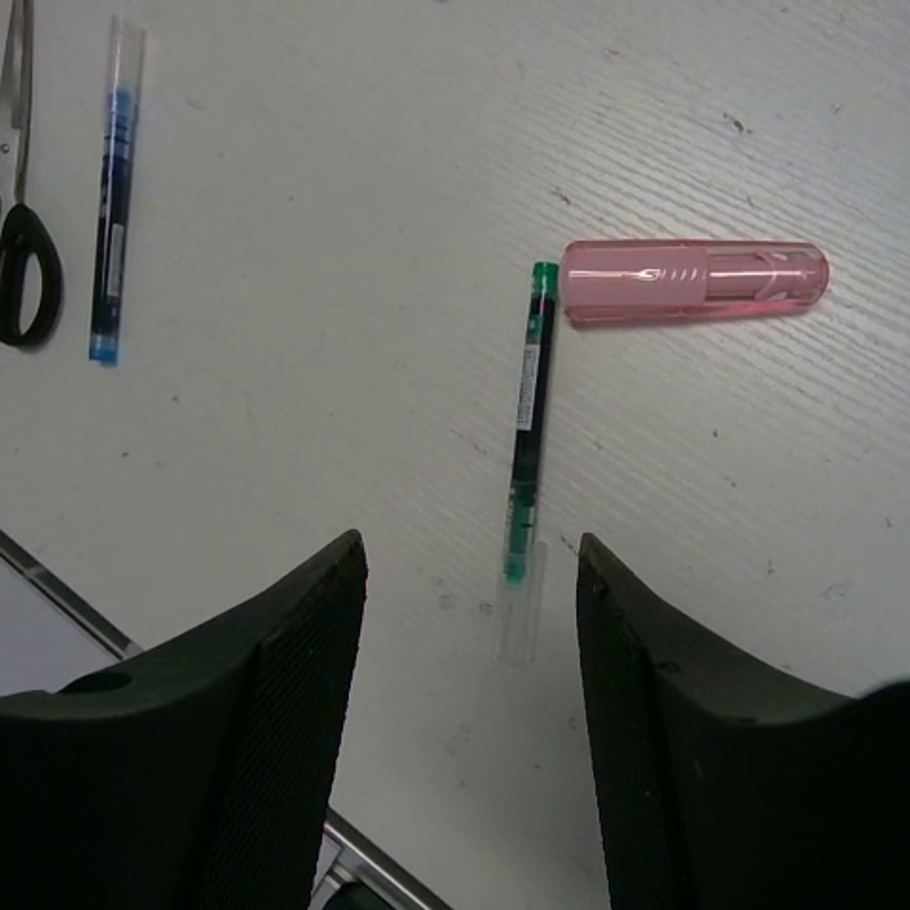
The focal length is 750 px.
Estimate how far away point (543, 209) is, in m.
0.264
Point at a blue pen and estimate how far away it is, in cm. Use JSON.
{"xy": [116, 190], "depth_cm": 30.9}
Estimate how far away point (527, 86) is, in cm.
26.4
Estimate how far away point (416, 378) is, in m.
0.280
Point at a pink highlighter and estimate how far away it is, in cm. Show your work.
Pixel: (696, 281)
Edge pixels: (559, 284), (828, 276)
Size in pixels = √((828 − 559)² + (284 − 276)²) = 269 px
Physical size ≈ 8.6 cm
Distance = focal length × physical size ÷ size in pixels = 750 × 8.6 ÷ 269 = 24.0 cm
